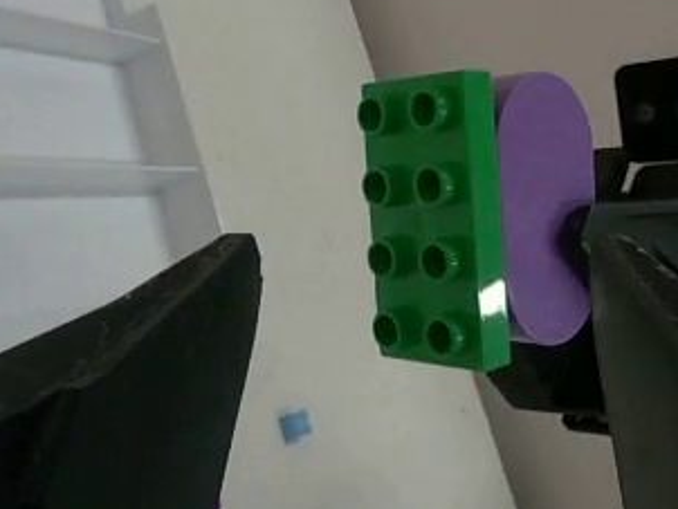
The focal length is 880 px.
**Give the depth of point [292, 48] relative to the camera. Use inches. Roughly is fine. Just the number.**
28

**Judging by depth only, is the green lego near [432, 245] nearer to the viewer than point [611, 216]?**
yes

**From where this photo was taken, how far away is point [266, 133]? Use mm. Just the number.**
647

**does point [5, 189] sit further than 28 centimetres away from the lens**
yes

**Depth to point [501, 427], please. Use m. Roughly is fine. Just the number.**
0.84

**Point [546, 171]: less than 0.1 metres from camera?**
no

